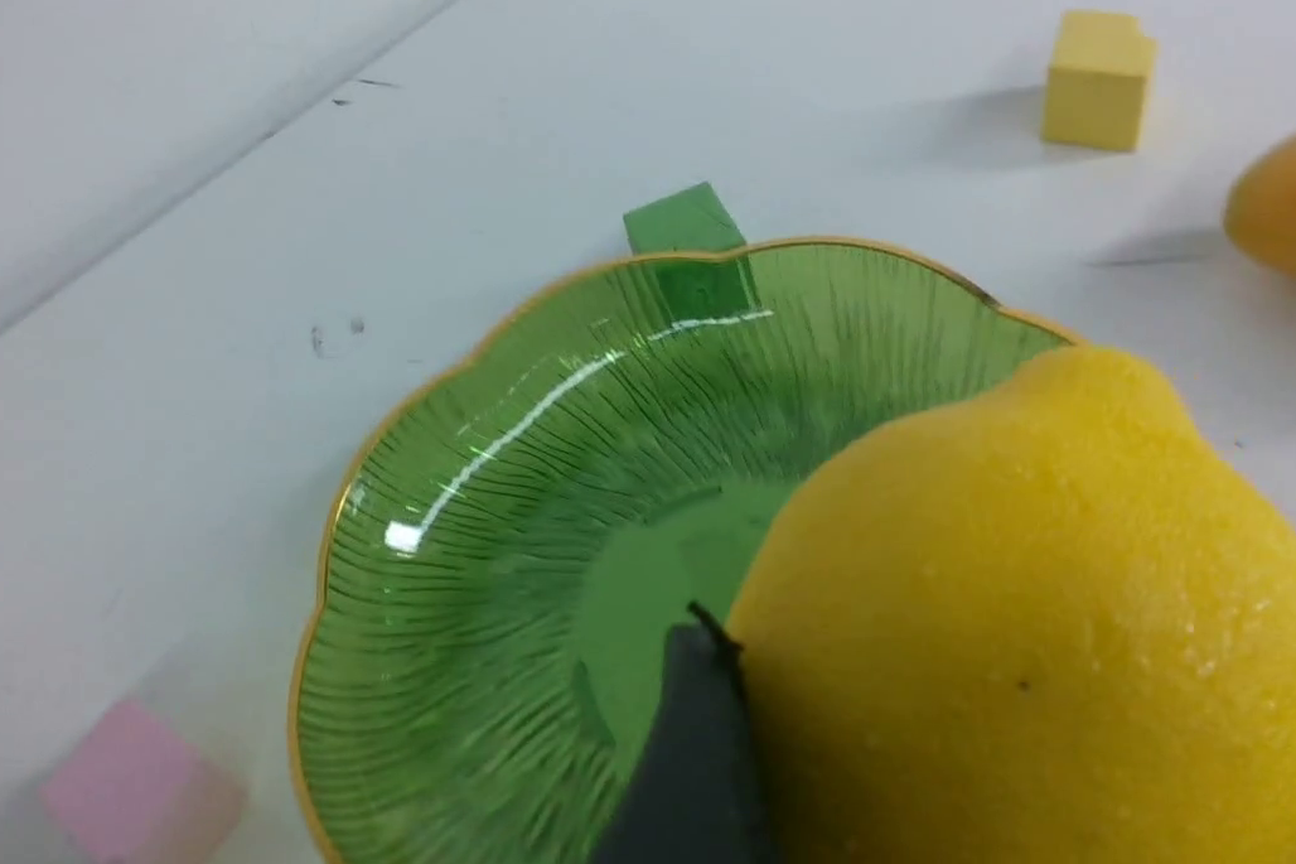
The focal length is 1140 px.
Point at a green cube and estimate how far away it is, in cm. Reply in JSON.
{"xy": [685, 220], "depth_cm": 40.0}
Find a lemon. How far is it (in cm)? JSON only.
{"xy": [1043, 588], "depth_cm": 9.3}
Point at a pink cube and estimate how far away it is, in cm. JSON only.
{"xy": [141, 795], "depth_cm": 31.3}
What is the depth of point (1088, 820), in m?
0.088
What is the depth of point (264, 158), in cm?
53.2
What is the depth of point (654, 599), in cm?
34.7
